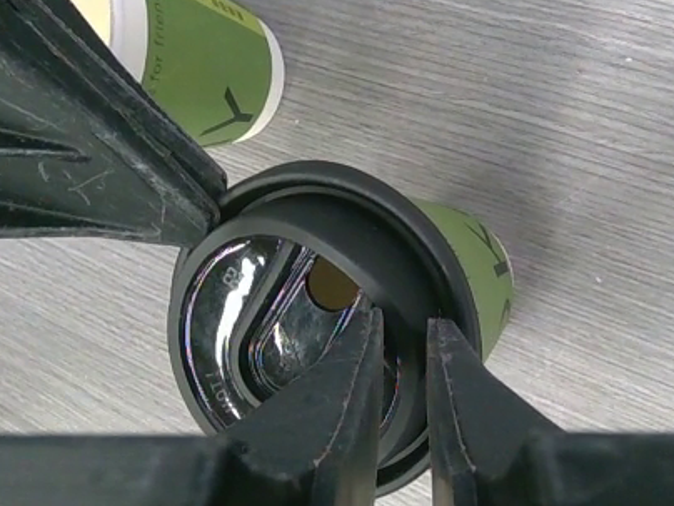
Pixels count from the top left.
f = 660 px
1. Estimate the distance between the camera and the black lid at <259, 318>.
Roughly 163 mm.
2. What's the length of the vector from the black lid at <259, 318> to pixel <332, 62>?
It's about 156 mm.
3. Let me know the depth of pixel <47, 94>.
I'd estimate 147 mm.
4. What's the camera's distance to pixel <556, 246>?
Roughly 246 mm.
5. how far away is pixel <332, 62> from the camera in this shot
Close to 284 mm.
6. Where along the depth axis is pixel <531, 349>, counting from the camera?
Depth: 255 mm.
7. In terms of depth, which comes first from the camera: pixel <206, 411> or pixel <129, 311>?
Pixel <206, 411>, it seems.
